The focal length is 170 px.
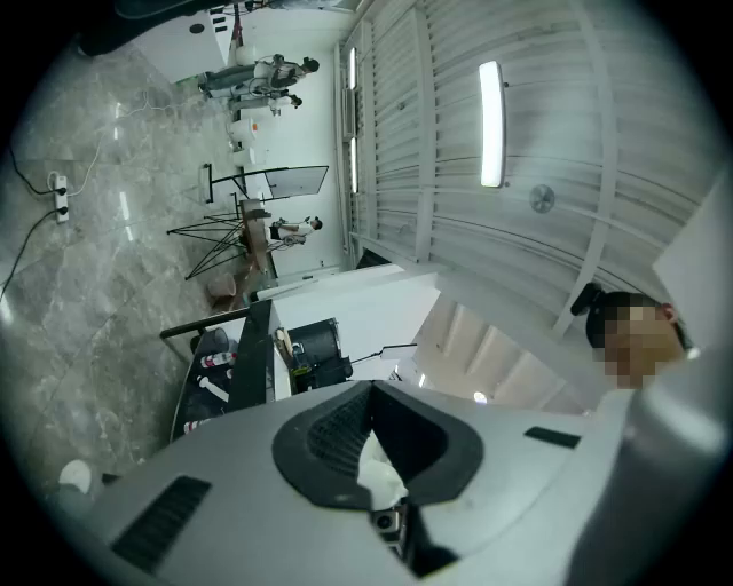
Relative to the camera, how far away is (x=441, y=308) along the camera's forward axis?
280.44 inches

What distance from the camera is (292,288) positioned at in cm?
247.4

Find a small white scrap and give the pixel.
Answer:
(380, 472)

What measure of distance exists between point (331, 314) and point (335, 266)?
4176mm

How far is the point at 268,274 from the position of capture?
412.4 centimetres

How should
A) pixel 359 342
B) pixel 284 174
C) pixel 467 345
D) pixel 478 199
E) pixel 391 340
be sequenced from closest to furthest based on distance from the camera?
pixel 478 199, pixel 284 174, pixel 359 342, pixel 391 340, pixel 467 345

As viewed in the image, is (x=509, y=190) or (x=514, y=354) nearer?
(x=509, y=190)

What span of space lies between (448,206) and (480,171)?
62.6 cm

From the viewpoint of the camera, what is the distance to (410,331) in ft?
12.732

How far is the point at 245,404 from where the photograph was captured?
1.516 feet

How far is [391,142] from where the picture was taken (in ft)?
8.579

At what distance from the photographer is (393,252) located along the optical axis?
3.050 m

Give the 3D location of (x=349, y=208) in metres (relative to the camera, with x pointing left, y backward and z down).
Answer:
(0.586, -4.830, -2.570)

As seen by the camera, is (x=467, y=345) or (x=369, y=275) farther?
(x=467, y=345)

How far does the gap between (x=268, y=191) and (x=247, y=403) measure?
5149 millimetres

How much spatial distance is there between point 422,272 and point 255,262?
6.173ft

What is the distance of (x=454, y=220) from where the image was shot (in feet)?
6.599

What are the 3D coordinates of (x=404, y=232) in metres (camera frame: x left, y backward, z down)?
(-0.651, -3.037, -1.136)
